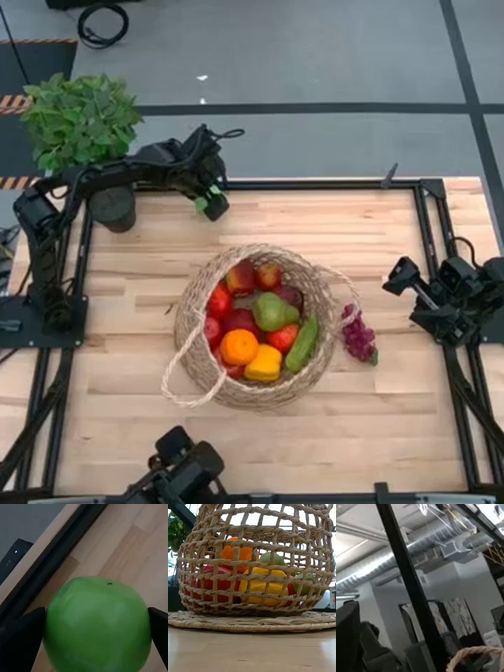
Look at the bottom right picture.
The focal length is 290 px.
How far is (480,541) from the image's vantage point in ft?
17.024

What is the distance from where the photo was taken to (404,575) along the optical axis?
0.822 m

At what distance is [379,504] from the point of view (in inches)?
33.91

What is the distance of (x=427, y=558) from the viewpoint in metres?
5.562

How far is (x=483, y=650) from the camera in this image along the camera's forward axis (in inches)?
19.02

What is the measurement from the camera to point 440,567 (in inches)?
217.34
